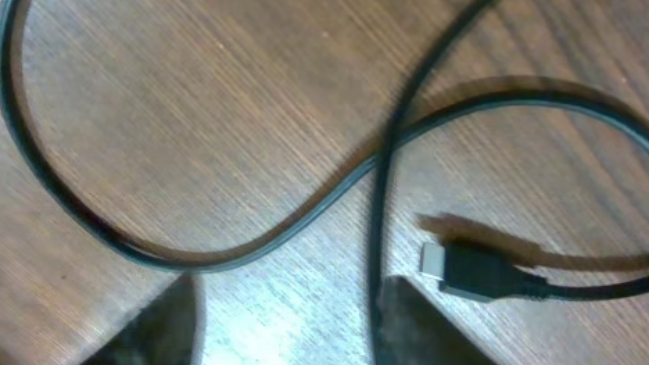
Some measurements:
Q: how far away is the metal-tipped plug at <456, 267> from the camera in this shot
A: 7.3 inches
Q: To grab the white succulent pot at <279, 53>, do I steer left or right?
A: This photo doesn't show any white succulent pot.
